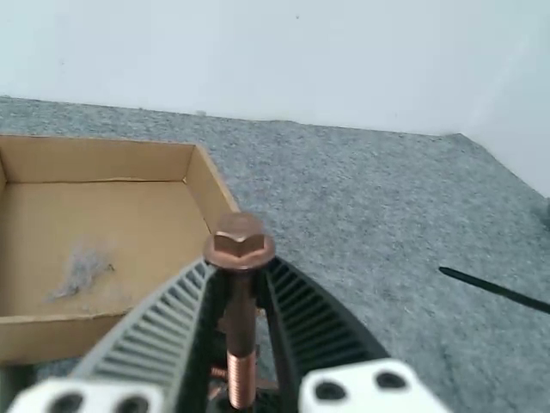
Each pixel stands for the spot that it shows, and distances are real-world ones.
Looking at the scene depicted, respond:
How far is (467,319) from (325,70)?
1.244 feet

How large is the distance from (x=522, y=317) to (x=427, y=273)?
0.328 feet

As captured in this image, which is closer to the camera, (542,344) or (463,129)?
(542,344)

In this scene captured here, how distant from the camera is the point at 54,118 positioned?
445mm

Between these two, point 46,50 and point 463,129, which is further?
point 463,129

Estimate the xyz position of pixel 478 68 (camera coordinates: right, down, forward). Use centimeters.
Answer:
(34.4, -23.6, 65.6)

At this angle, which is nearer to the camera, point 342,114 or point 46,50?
point 46,50

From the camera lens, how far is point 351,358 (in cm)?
8.1

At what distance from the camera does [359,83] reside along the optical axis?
0.60m

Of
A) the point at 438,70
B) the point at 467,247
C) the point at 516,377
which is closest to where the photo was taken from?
the point at 516,377

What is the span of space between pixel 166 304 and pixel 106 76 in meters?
0.46

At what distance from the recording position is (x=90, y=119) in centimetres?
46.4

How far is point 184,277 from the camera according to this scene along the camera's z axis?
0.362 feet

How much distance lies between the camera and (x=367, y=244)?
1.350ft

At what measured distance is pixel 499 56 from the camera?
2.137 feet

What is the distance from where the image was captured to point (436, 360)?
0.32 m

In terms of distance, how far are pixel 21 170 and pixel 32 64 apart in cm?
17.5

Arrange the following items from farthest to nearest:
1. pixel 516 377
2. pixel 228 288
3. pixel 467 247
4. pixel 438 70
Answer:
pixel 438 70
pixel 467 247
pixel 516 377
pixel 228 288

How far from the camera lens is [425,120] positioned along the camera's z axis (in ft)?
2.29

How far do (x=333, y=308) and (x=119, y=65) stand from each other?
47.2 cm

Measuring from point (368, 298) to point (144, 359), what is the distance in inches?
11.68

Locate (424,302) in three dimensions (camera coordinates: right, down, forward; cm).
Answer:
(14.2, 8.8, 36.7)

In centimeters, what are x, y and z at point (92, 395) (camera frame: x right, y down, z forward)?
(-3.3, 3.4, 7.0)
